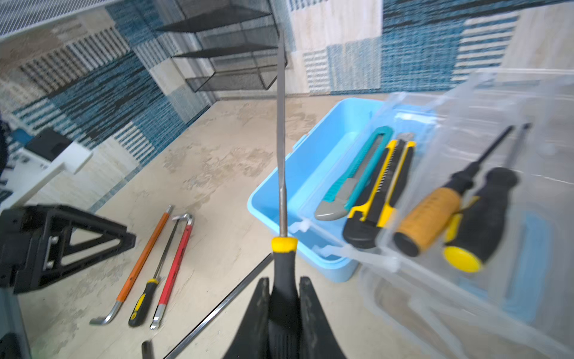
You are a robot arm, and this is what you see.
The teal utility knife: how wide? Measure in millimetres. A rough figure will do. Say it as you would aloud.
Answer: twenty-eight millimetres
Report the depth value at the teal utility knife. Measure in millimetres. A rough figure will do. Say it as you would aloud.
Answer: two hundred eighteen millimetres
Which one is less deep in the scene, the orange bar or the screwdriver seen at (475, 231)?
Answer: the screwdriver
